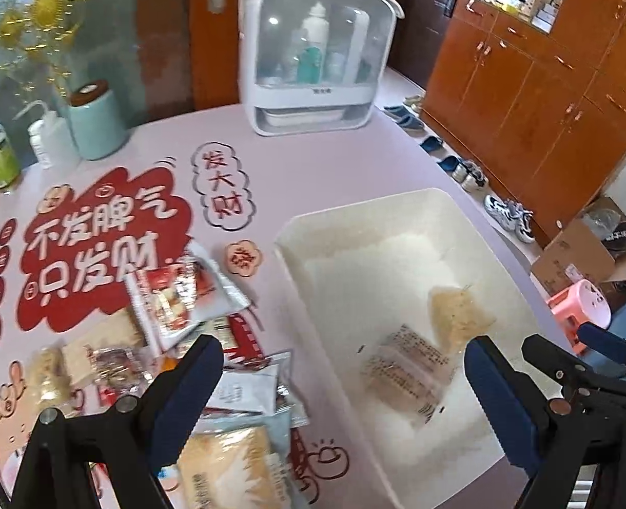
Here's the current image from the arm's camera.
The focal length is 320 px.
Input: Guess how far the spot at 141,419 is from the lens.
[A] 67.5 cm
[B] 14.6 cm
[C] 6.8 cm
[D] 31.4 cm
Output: [C]
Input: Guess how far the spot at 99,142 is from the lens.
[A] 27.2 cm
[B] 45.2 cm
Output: [B]
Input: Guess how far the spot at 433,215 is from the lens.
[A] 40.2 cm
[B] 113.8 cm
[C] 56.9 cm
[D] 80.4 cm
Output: [A]
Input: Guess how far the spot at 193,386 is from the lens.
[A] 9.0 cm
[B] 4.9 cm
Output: [A]
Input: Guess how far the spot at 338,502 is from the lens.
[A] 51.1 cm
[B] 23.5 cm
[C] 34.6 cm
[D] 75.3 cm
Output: [B]
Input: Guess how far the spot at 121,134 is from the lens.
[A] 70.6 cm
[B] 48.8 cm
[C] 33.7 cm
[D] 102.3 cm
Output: [B]
